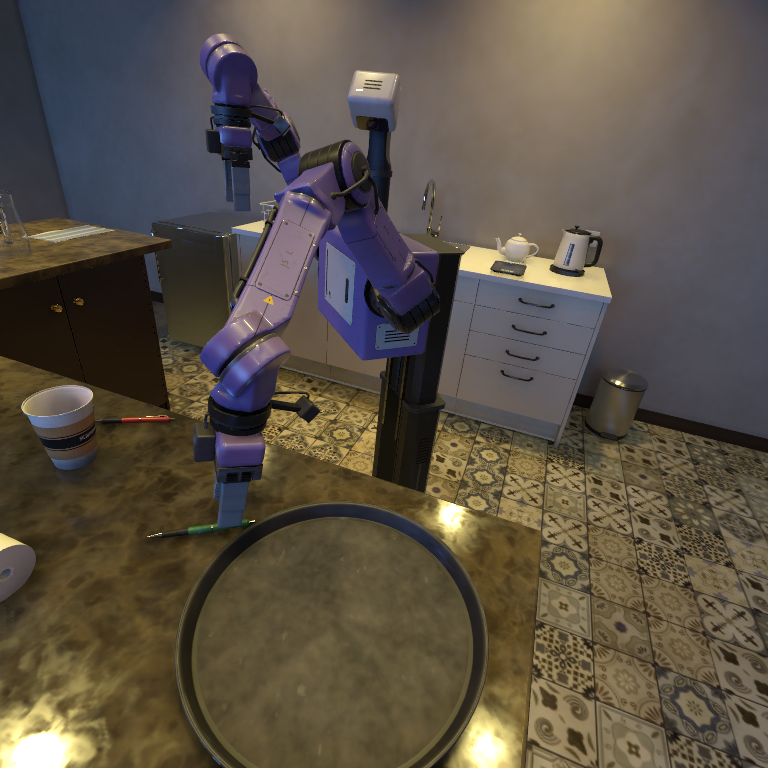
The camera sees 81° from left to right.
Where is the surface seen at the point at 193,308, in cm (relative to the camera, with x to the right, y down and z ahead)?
(-128.8, -51.1, 302.5)

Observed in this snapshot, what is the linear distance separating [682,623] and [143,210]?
13.898 ft

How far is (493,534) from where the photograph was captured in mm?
675

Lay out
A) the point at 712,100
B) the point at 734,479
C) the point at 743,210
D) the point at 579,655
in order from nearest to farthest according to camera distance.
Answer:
the point at 579,655, the point at 712,100, the point at 743,210, the point at 734,479

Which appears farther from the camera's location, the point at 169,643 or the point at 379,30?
the point at 379,30

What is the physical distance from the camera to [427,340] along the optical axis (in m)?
1.145

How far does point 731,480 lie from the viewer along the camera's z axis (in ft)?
8.048

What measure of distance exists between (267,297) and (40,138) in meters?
4.354

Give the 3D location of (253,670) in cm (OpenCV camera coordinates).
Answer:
(-13.8, 30.4, 47.4)

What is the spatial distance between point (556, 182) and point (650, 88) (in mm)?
561

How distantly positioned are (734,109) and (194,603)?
2917 mm

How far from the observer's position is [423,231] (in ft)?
9.423

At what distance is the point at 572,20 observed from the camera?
2180 mm

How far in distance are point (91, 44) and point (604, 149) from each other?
11.361 feet

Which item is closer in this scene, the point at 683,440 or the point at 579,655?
the point at 579,655

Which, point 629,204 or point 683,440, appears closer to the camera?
point 629,204

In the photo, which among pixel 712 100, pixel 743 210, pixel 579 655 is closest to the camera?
pixel 579 655

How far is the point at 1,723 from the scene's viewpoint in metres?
0.418

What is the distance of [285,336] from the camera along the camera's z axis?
2.894 metres

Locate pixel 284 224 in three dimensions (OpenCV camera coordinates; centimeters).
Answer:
(-12.1, -19.3, 54.3)

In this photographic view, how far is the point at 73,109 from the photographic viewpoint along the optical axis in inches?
133.16

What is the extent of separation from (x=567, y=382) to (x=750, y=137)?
142.7 centimetres

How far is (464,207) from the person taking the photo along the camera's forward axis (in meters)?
2.724
